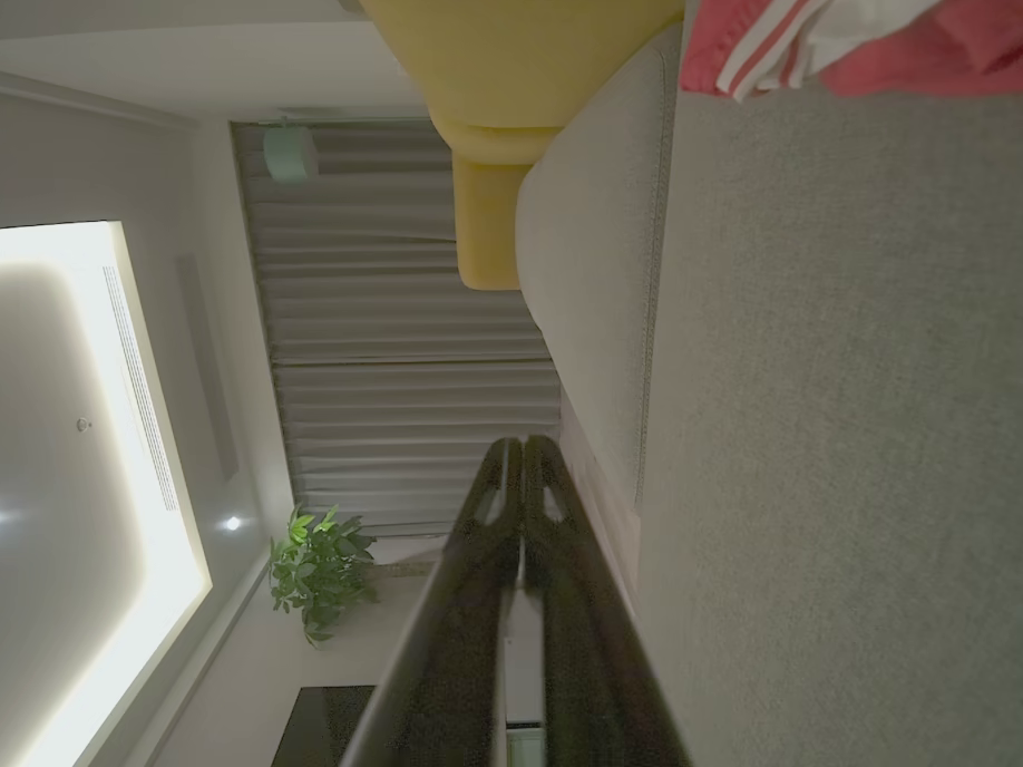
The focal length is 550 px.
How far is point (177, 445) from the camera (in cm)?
312.2
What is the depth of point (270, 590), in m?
3.708
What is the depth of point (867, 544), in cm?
17.2
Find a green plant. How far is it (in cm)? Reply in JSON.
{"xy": [321, 559], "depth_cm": 332.3}
